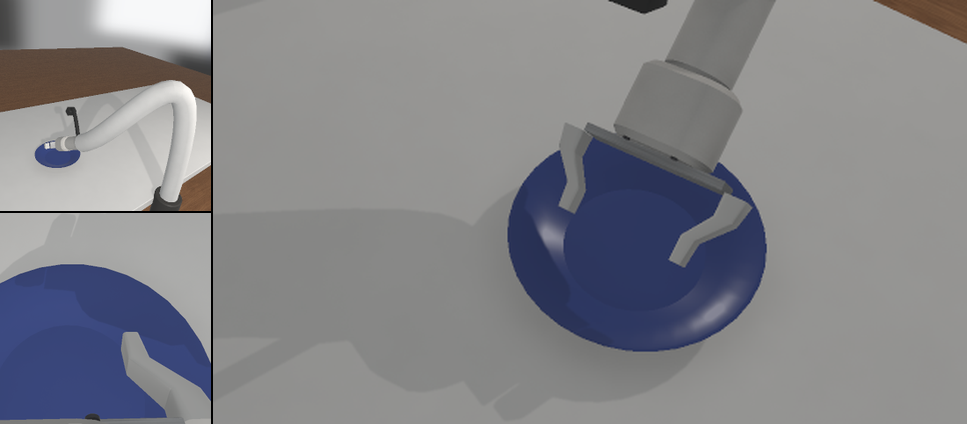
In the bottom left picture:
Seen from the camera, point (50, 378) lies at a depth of 18.7 centimeters.
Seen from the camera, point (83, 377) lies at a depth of 18.6 centimeters.
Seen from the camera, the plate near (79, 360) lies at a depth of 19.0 centimeters.
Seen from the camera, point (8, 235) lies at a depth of 23.0 centimeters.
